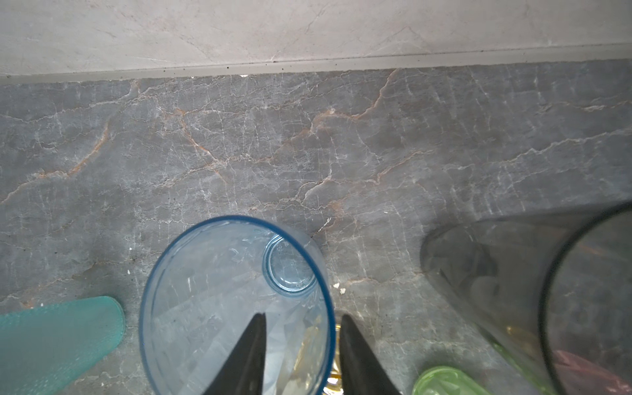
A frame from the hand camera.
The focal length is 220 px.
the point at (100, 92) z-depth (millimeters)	278
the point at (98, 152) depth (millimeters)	271
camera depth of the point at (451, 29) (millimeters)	202
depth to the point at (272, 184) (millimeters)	234
